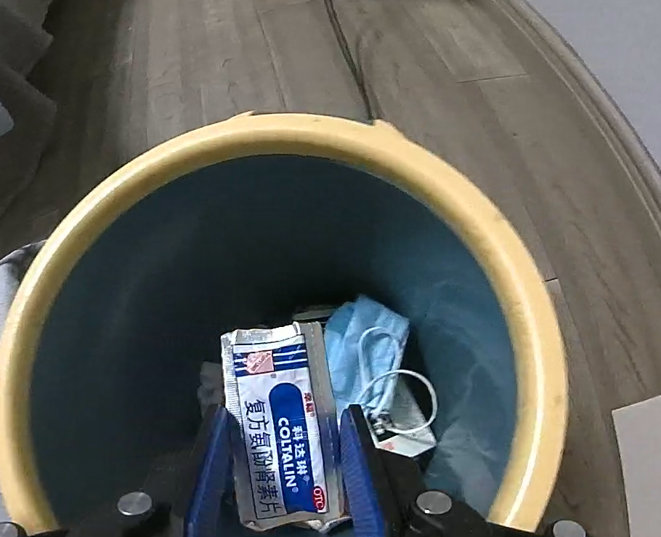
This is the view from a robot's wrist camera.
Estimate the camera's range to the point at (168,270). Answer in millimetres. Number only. 258
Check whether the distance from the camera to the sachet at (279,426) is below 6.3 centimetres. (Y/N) N.
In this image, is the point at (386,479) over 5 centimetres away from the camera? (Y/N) Y.
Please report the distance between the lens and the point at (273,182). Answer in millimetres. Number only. 234
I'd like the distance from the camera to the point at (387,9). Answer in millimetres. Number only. 660
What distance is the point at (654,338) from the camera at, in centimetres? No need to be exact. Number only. 40
